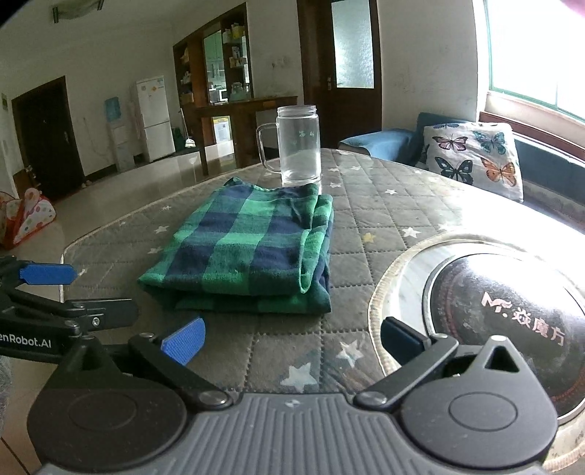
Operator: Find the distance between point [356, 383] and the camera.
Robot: 172 millimetres.
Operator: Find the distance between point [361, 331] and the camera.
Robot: 212 millimetres.
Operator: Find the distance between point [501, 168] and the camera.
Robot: 1126 millimetres.
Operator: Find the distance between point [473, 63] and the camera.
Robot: 1193 millimetres.
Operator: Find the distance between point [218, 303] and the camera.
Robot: 236 millimetres.
